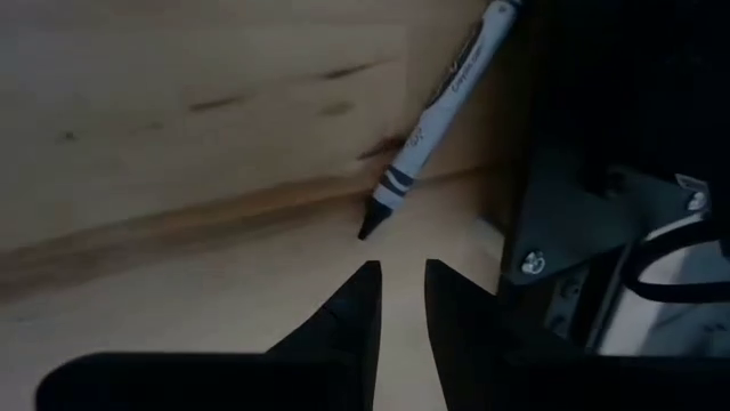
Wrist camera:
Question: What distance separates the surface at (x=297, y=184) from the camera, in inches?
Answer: roughly 3.8 inches

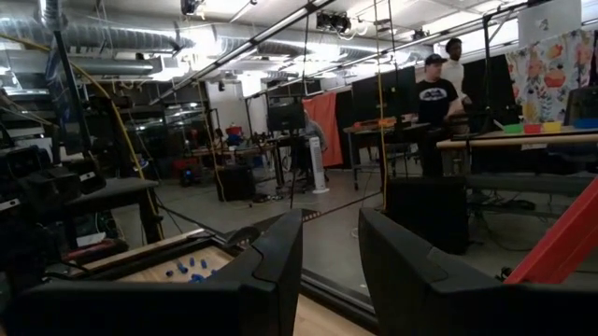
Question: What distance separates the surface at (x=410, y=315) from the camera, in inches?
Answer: roughly 2.7 inches

